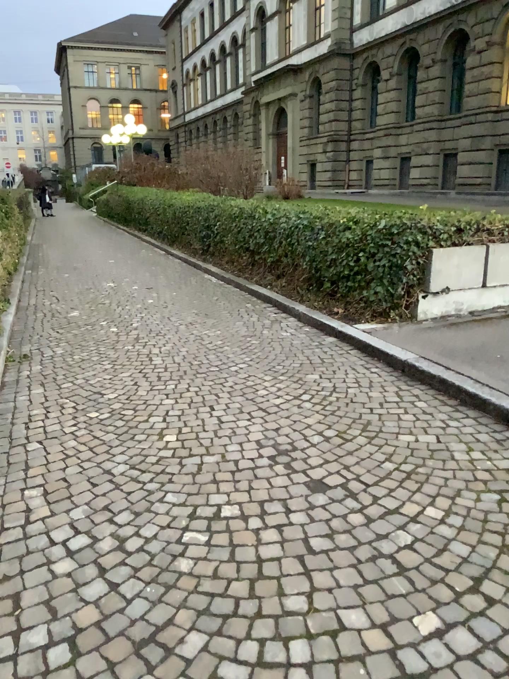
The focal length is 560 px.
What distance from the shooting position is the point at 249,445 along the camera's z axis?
10.6 ft

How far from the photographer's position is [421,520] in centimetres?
248

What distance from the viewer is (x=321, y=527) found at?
2447mm

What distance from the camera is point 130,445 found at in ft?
10.7

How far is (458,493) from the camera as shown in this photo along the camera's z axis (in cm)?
268

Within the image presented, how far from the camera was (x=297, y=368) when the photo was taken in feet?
14.9

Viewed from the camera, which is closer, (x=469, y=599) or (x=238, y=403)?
(x=469, y=599)

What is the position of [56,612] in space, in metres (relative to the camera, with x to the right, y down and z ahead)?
(-0.71, 1.01, 2.01)

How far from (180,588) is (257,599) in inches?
11.7

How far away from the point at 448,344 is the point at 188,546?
3058mm

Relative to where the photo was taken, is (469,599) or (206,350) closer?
(469,599)

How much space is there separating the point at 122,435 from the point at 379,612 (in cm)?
193

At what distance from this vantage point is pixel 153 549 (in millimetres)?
2328

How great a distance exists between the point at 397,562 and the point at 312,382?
210cm

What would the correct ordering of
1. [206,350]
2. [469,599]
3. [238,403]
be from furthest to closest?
[206,350] > [238,403] > [469,599]

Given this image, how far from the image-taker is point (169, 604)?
2.02 m

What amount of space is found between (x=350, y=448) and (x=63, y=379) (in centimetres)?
239

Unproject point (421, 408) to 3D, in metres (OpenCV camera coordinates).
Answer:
(1.11, 0.50, 3.70)

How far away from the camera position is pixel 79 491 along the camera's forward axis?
279 cm

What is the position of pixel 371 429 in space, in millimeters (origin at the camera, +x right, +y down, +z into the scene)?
(717, 595, 3414)

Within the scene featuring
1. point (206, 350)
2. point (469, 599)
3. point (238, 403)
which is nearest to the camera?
point (469, 599)

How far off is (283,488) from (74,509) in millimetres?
1004
